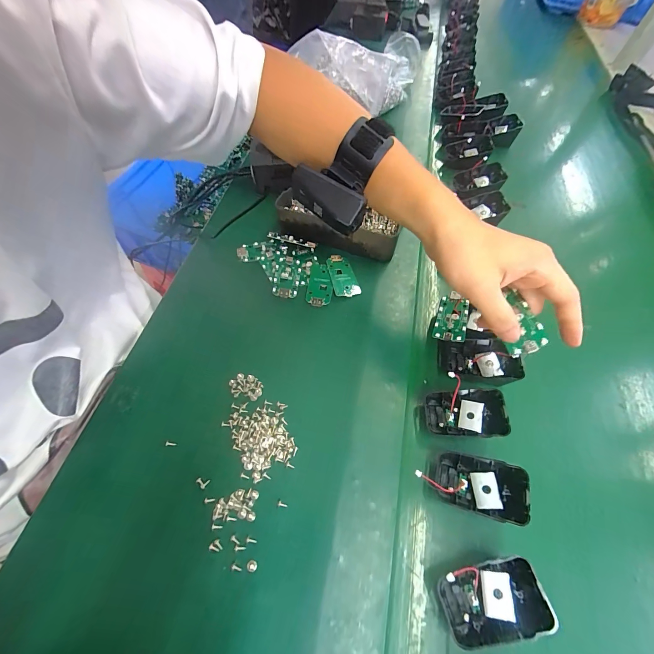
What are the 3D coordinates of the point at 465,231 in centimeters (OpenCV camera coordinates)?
(11.0, -7.6, 25.3)

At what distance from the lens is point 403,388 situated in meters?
0.334

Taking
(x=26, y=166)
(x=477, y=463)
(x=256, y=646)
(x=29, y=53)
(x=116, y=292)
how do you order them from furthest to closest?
1. (x=116, y=292)
2. (x=477, y=463)
3. (x=256, y=646)
4. (x=26, y=166)
5. (x=29, y=53)

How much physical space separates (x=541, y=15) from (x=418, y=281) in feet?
4.118

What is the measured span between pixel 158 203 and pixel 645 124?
104.5 cm

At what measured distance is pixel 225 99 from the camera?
0.799 feet

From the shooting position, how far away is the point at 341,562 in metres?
0.252

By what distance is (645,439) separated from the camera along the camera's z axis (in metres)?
0.441

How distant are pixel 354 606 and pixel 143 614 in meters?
0.174

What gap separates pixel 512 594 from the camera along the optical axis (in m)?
0.232

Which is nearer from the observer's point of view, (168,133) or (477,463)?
(168,133)

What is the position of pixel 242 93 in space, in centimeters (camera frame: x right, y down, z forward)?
(-6.7, -18.5, 25.0)

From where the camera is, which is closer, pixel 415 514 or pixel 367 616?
pixel 367 616

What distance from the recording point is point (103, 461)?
327 millimetres

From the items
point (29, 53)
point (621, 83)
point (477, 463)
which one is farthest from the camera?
point (621, 83)

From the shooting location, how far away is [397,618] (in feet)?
0.788

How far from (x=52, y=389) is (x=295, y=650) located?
0.284 meters

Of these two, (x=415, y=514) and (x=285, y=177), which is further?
(x=285, y=177)

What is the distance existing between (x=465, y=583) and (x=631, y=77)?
102.9 centimetres

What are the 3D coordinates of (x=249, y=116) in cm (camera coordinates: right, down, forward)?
(-6.5, -17.6, 26.5)

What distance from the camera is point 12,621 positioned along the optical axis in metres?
0.259

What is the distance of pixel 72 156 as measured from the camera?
219 millimetres

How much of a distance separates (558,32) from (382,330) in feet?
4.351
